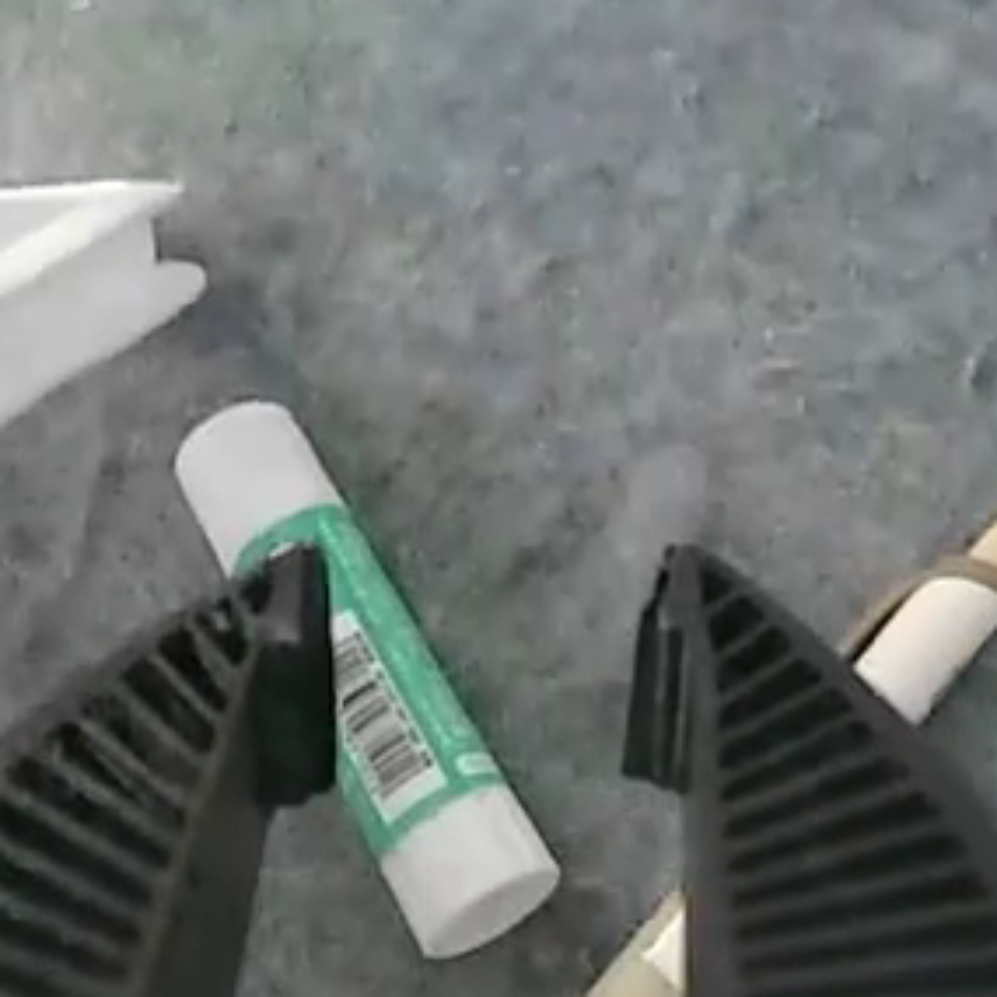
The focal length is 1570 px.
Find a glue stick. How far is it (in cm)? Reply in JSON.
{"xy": [393, 778], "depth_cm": 21.3}
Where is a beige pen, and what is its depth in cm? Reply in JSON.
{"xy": [911, 645], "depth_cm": 20.8}
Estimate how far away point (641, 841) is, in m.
0.21
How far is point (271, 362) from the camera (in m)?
0.26
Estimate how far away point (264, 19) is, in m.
0.29
